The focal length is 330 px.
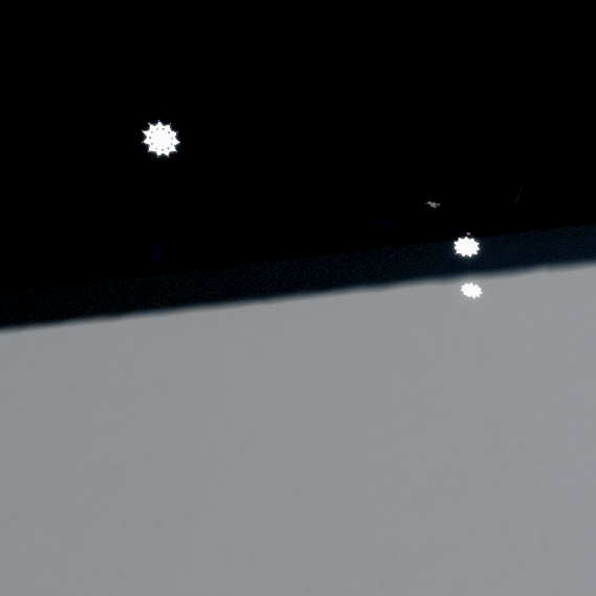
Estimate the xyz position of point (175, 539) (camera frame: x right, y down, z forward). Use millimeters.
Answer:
(-741, 1468, 2008)

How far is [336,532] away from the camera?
76.7 inches

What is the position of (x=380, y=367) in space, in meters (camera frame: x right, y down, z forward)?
(0.66, 0.55, 2.62)

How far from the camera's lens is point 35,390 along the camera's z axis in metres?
2.81

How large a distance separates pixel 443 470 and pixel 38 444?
289 centimetres

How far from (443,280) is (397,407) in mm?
1371

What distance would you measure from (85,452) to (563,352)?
3.64 meters

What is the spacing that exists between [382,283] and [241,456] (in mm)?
1936

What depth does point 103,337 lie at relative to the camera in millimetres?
3107

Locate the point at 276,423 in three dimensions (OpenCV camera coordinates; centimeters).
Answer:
(-15, 91, 240)

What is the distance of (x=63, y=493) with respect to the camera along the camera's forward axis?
7.37 feet

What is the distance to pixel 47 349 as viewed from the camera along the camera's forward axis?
10.1ft

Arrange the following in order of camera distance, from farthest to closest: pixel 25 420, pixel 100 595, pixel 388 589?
pixel 25 420
pixel 100 595
pixel 388 589

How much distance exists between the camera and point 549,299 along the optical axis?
2852 mm

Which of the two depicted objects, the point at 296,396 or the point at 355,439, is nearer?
the point at 355,439

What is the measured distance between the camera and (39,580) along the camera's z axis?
195cm

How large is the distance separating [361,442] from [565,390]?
4.95ft

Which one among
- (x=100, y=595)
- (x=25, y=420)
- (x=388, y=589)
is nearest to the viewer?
(x=388, y=589)

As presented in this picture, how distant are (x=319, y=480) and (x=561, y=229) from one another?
3.41 metres

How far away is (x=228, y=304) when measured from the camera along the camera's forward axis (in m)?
3.20

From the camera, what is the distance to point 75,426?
255cm

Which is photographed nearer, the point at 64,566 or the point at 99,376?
the point at 64,566
